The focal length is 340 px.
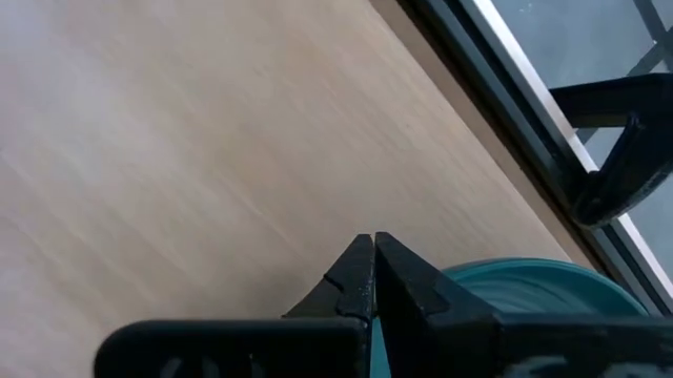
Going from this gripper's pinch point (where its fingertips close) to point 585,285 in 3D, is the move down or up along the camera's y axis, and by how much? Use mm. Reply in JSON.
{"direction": "down", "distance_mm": 24}

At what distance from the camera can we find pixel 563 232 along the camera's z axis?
0.204m

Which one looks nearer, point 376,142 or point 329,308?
point 329,308

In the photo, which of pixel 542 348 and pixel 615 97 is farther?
pixel 615 97

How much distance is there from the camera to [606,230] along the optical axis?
207 mm

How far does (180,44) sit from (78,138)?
0.043m

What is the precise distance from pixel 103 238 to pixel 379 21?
0.121 m

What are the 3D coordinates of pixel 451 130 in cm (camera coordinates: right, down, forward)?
(4.5, -2.4, 14.2)

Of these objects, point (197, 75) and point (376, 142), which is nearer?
point (197, 75)

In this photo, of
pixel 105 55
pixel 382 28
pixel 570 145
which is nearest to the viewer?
pixel 105 55

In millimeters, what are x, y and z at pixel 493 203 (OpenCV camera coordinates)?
(67, 6, 152)

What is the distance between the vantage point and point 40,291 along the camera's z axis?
10.6cm

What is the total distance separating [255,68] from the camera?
0.116 meters

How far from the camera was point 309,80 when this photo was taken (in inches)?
4.79

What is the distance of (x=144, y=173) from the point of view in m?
0.110

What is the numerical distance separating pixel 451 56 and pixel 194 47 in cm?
12.2

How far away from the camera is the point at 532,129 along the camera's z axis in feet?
0.597

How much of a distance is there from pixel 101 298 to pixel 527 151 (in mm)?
203

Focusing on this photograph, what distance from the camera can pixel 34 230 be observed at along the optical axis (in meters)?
0.104

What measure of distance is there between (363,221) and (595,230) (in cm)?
15.4

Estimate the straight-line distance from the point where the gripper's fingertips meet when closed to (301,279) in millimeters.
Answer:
37

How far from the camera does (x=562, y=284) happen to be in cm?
15.0

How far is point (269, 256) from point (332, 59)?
7.5 centimetres

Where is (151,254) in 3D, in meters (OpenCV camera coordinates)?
(-0.064, 0.022, 0.114)

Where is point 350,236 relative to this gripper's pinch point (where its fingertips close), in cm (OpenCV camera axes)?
(-0.8, 0.0, 2.4)

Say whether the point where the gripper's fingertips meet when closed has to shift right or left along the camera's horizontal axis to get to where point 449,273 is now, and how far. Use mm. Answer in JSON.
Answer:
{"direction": "right", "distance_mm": 33}

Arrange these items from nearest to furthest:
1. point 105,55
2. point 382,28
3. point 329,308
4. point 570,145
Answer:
point 329,308 < point 105,55 < point 382,28 < point 570,145
